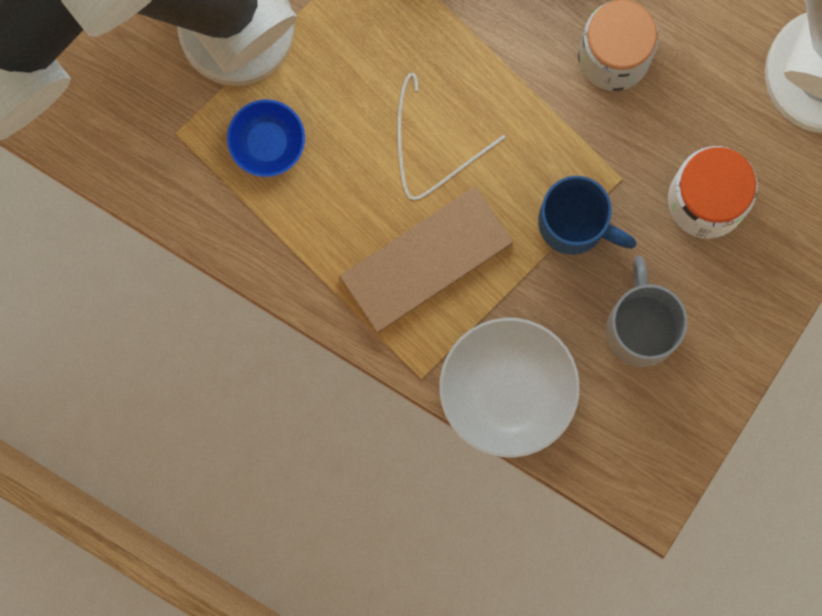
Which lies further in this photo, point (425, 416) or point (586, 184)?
point (425, 416)

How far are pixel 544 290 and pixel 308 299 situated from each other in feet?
0.85

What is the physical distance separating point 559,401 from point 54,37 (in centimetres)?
86.2

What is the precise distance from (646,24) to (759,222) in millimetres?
271

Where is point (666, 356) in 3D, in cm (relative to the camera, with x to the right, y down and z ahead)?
(27.4, 5.2, 335.3)

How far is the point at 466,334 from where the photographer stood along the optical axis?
339.0cm

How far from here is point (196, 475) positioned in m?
4.29

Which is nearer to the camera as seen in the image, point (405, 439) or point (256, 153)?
point (256, 153)

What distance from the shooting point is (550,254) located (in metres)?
3.44

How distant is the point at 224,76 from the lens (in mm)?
3417

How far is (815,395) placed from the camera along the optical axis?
430.9cm

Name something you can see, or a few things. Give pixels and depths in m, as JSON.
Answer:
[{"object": "mug", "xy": [579, 216], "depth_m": 3.435}]

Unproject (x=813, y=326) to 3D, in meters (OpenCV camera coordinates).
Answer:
(0.555, 0.025, 4.319)

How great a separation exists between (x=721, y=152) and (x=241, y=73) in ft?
1.75

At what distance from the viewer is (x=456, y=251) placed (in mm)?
3413

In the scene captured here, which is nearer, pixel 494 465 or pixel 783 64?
pixel 783 64

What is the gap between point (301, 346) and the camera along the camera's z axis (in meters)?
4.31

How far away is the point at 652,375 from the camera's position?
11.238 ft
